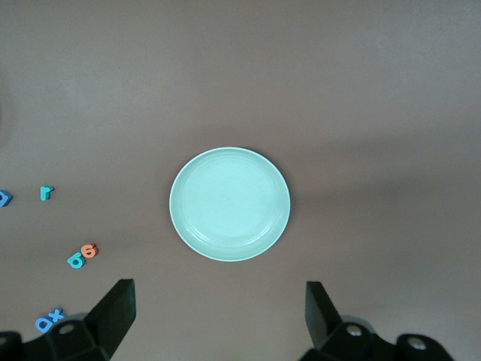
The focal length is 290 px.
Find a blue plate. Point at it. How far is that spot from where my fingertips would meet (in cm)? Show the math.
Where the fingertips would meet: at (223, 287), depth ~ 16.4 cm
Blue plate: at (229, 204), depth ~ 50.0 cm
Forward = object depth - fingertip depth = 50.0 - 16.4 = 33.6 cm
Right of the fingertips ~ -1.1 cm
Down from the fingertips ~ -2.0 cm
Total distance = sqrt(forward**2 + right**2 + down**2) = sqrt(33.6**2 + (-1.1)**2 + (-2.0)**2) = 33.7 cm
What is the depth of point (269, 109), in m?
0.462
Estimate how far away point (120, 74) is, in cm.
45.0
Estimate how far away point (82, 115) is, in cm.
46.7
